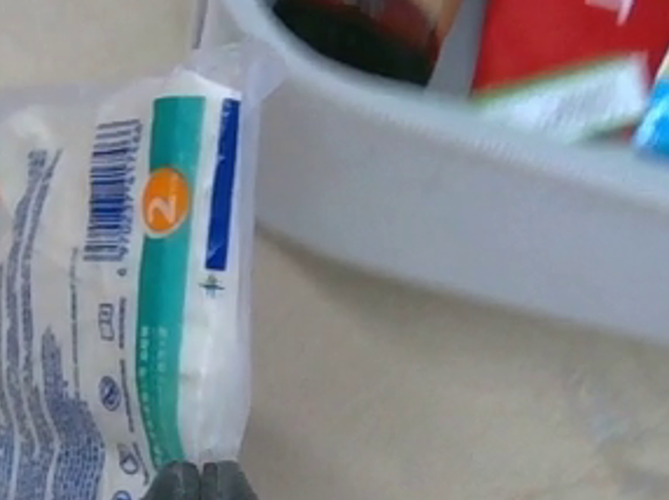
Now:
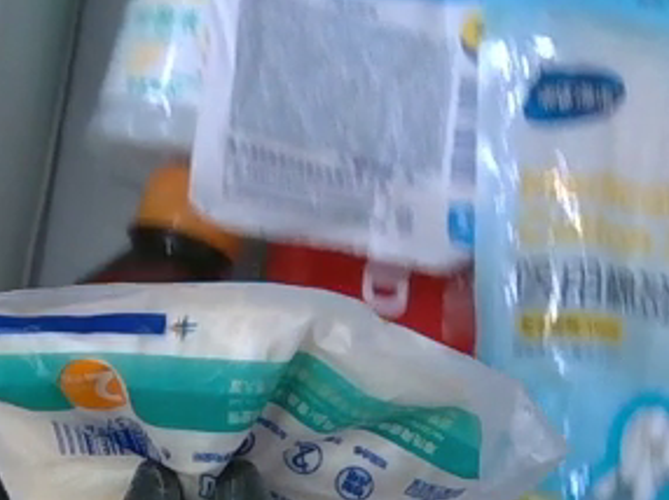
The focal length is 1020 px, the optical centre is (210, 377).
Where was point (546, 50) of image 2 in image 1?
out of view
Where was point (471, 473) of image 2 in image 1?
out of view
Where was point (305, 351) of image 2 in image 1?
out of view
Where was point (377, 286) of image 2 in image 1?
out of view
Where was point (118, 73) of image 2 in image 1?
out of view
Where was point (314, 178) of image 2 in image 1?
out of view
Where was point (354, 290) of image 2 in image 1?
out of view
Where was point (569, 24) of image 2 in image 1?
out of view
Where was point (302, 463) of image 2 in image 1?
out of view
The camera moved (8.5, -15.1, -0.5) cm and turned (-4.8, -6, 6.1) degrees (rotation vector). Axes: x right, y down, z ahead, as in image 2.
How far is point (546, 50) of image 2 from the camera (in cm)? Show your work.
Match in image 1: out of view, so can't triangulate
Depth by eye ≈ 25.1 cm
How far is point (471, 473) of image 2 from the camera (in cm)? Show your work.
Match in image 1: out of view, so can't triangulate
Depth by eye ≈ 14.6 cm
